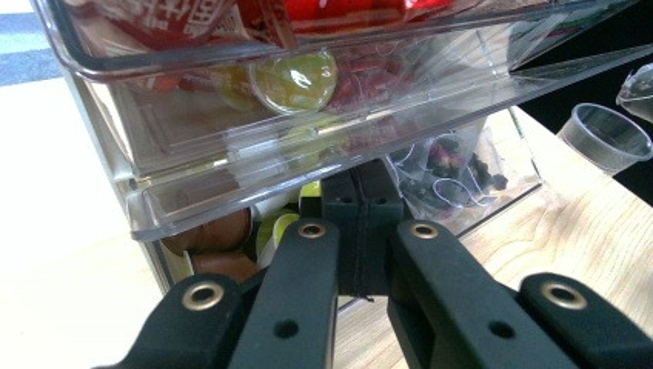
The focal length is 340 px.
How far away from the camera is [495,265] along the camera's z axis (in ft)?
0.954

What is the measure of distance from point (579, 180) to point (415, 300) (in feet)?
1.382

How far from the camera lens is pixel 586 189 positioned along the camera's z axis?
0.380m

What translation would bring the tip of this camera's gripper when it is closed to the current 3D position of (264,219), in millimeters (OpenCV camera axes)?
(-46, 18, 80)

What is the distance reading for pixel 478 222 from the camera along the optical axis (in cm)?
21.5

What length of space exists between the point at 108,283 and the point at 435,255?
0.231 m

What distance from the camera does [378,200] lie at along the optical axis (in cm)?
9.0

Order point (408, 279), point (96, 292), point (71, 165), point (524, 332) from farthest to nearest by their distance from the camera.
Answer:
point (71, 165) > point (96, 292) > point (408, 279) > point (524, 332)

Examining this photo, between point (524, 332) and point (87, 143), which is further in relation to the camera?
point (87, 143)

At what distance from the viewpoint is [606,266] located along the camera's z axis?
1.034 feet

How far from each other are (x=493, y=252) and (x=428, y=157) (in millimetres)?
117

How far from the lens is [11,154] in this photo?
26.5 centimetres

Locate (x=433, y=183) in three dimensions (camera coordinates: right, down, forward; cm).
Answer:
(7.9, -0.1, 24.9)

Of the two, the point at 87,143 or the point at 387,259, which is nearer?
the point at 387,259

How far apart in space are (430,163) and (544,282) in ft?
0.663

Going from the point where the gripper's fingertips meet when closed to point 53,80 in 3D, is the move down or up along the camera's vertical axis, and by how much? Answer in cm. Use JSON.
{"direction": "up", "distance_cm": 10.3}

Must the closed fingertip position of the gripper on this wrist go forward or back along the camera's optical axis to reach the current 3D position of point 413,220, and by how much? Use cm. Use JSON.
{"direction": "back", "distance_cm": 2.9}

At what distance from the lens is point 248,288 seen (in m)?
0.067

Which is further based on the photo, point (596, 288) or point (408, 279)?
point (596, 288)

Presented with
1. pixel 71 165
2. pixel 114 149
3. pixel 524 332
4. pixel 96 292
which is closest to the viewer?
pixel 524 332

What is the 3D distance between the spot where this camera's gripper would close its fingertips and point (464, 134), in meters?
0.185

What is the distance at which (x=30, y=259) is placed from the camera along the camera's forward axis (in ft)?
0.722

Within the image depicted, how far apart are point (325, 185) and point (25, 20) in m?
1.877

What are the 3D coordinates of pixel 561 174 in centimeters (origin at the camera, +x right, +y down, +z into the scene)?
(27.4, -1.2, 38.7)

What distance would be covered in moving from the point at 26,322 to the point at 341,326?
0.633 ft

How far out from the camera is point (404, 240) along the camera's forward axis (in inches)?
2.94

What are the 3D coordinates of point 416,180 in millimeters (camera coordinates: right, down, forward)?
(67, -3, 248)
